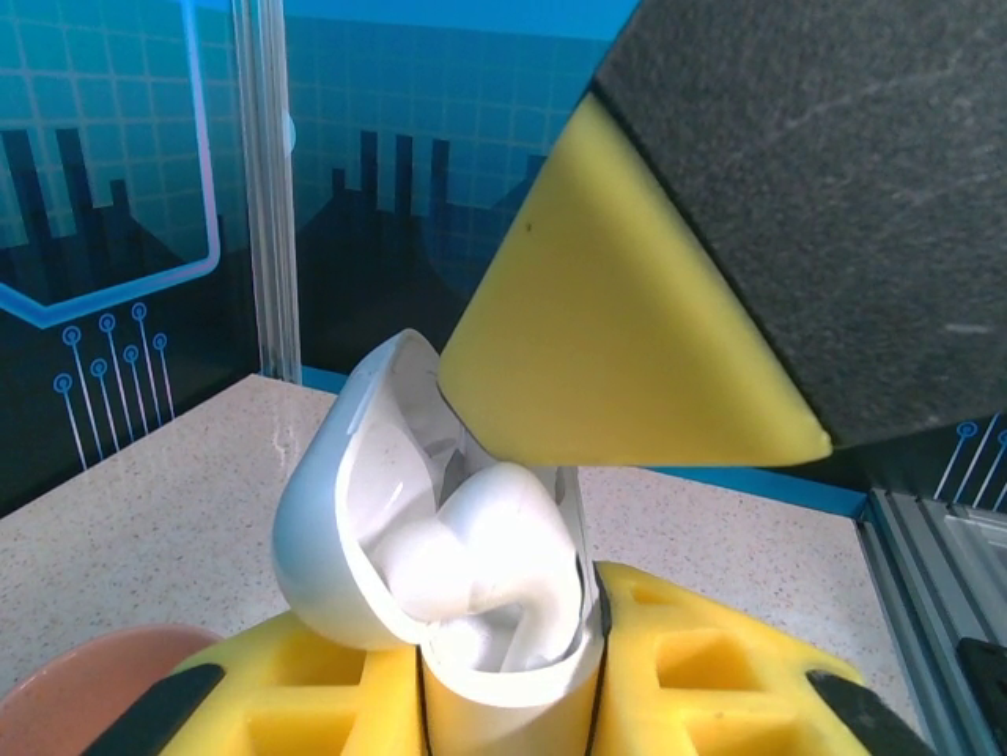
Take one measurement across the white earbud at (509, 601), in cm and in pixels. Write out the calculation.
Actual span ≈ 2.2 cm
Endpoints: (444, 506), (551, 662)
Span in the image = √((551 − 444)² + (662 − 506)²) = 189 px
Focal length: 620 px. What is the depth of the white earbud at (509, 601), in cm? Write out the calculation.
Distance from the camera = focal length × actual span ÷ span in the image = 620 × 2.2 ÷ 189 = 7.2 cm
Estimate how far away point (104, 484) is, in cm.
55.2
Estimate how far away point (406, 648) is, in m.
0.068
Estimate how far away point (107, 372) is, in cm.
58.4
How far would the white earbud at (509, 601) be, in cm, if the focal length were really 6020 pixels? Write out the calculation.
Distance from the camera = focal length × actual span ÷ span in the image = 6020 × 2.2 ÷ 189 = 70.1 cm
